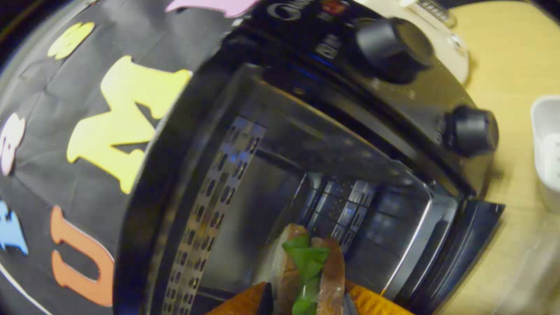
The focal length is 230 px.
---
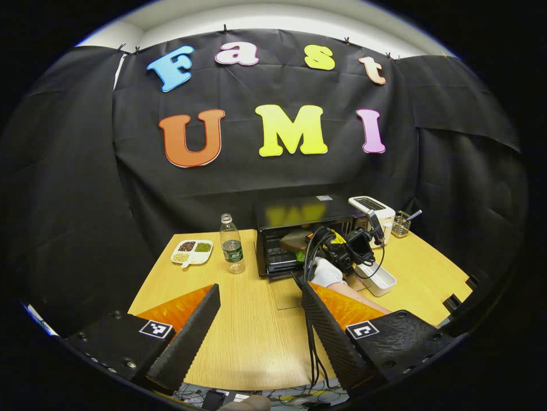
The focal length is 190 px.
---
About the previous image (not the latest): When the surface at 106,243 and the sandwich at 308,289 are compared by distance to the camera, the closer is the sandwich at 308,289.
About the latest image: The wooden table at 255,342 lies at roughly 28.6 cm from the camera.
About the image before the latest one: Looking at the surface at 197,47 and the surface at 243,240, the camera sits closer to the surface at 243,240.
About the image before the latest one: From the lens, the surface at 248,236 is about 37.4 cm away.
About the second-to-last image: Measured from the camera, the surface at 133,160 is 44.7 cm away.
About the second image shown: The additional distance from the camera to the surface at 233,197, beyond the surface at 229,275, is 30.9 cm.
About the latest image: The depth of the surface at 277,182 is 83.3 cm.
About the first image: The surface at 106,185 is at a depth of 42.4 cm.
